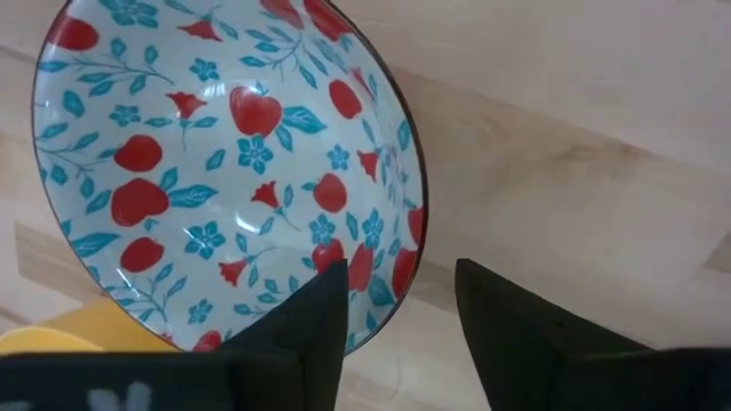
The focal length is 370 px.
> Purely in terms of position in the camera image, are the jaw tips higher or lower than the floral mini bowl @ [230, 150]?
lower
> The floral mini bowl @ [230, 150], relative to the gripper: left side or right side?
left
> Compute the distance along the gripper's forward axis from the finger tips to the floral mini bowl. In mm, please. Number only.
46
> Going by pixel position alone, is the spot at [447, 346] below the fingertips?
yes
